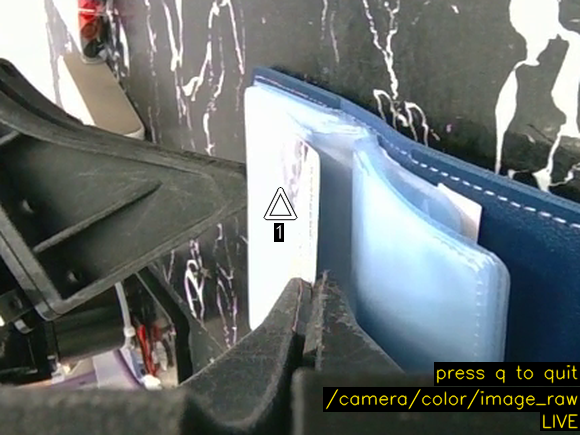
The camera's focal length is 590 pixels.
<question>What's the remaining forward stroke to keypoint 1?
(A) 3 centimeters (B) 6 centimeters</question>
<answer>A</answer>
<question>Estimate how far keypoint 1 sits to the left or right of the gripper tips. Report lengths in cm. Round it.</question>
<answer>left by 1 centimeter</answer>
